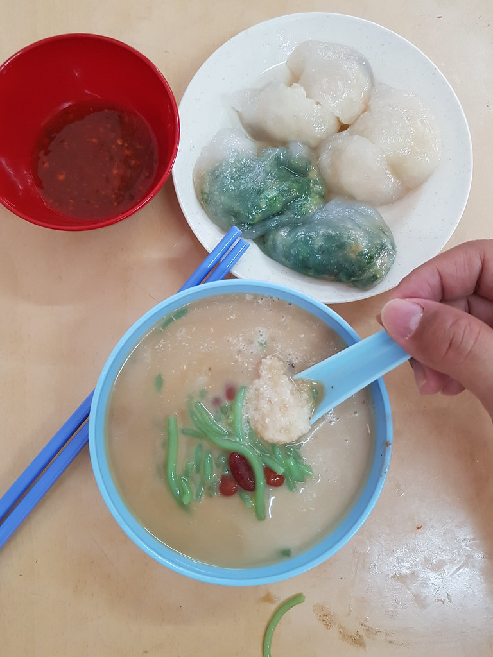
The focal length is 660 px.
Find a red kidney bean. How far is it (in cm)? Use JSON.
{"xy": [242, 471], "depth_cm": 31.2}
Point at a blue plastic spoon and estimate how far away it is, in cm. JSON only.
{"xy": [354, 368], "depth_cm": 31.0}
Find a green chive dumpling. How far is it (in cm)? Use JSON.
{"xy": [336, 244], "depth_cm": 35.6}
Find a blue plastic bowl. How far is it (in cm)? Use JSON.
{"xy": [181, 558], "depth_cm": 31.1}
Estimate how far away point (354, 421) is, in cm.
32.4
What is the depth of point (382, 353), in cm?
31.0
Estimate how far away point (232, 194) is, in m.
0.362
